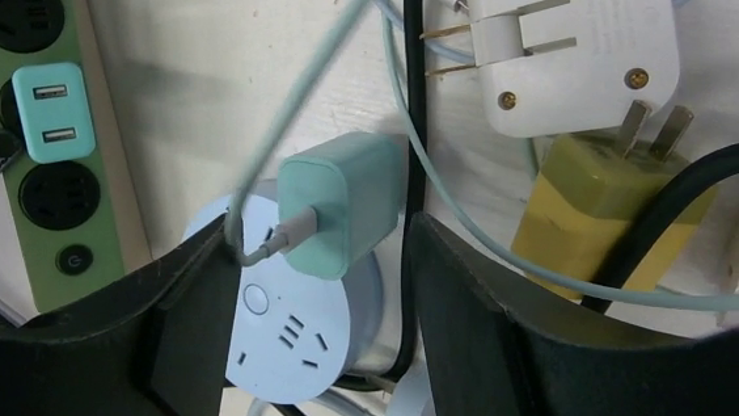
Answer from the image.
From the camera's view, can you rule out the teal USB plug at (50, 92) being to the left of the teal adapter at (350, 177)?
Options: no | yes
no
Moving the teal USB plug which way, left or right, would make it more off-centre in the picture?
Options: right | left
left
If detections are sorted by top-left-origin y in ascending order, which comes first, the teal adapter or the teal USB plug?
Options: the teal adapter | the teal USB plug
the teal USB plug
